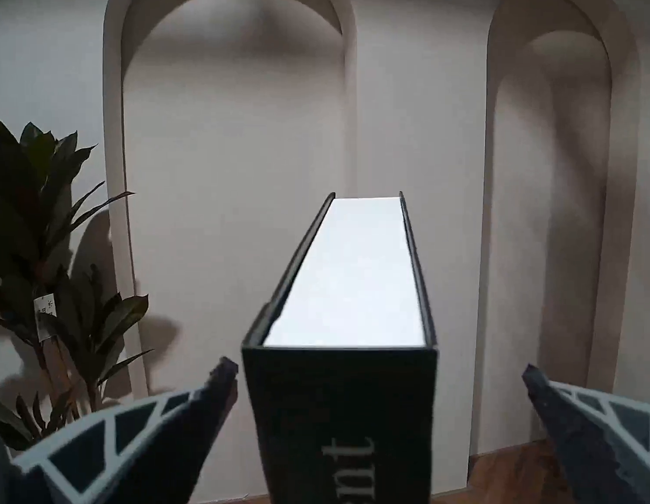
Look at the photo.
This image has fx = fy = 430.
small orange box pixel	not found
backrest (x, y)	not in the image
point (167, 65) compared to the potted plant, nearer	the potted plant
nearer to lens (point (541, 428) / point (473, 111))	point (473, 111)
